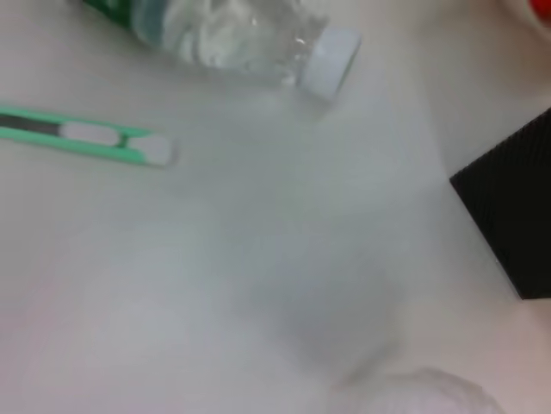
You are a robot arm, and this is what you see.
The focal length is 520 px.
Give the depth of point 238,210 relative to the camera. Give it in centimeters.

Point 238,210 sits about 26.5 centimeters away.

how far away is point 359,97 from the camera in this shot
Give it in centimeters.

It's about 27.8 centimeters away.

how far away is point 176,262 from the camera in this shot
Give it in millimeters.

It's about 260 millimeters away.

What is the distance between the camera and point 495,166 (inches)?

Approximately 8.9 inches.

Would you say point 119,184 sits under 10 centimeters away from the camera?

No

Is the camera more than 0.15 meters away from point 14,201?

Yes

